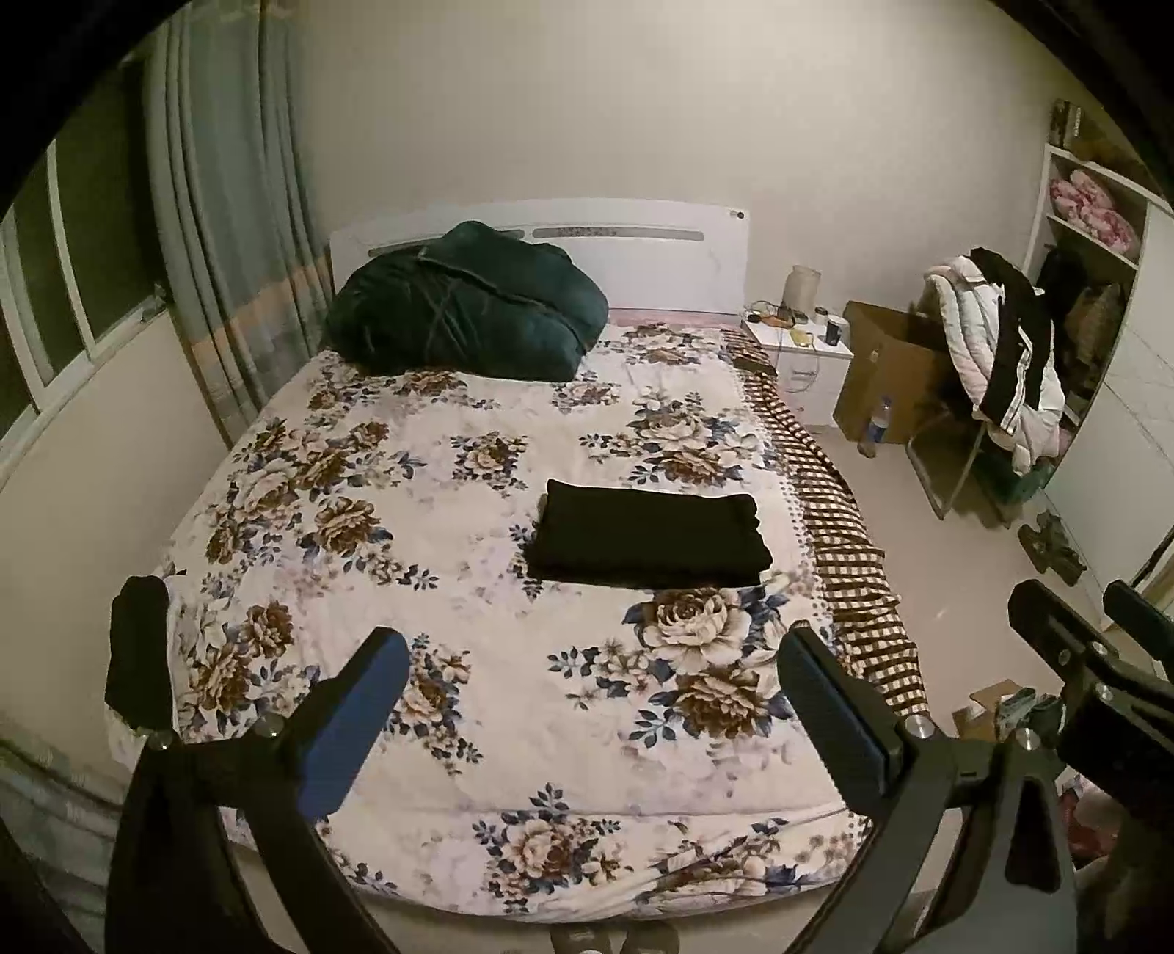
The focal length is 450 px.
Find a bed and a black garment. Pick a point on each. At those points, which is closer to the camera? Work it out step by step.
Bed: at (439, 734), depth ≈ 59.4 cm
Black garment: at (650, 539), depth ≈ 81.9 cm
Depths: 59.4 < 81.9
Answer: bed
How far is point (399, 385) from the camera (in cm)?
126.4
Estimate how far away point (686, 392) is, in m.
1.251
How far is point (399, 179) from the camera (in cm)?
139.4
